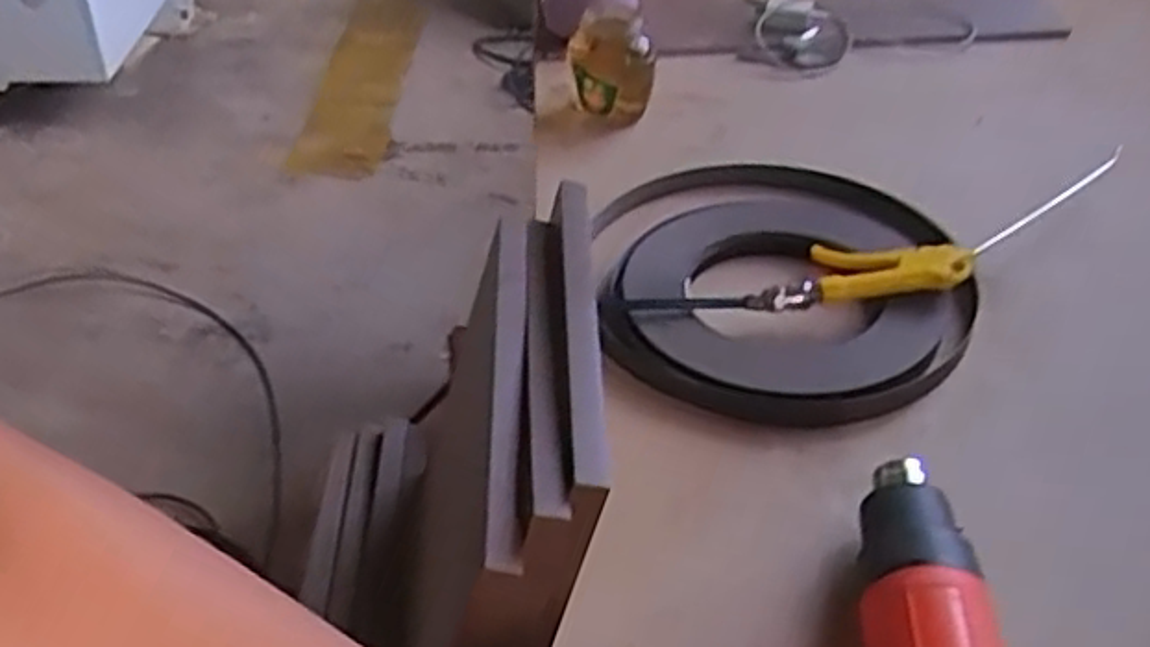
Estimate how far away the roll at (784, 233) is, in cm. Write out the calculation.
Edges: (600, 295), (978, 295)
Actual span ≈ 31.3 cm
Span in pixels = 978 − 600 = 378 px
Focal length ≈ 1080 px
Depth = focal length × actual span / span in pixels = 1080 × 31.3 / 378 = 89.4 cm
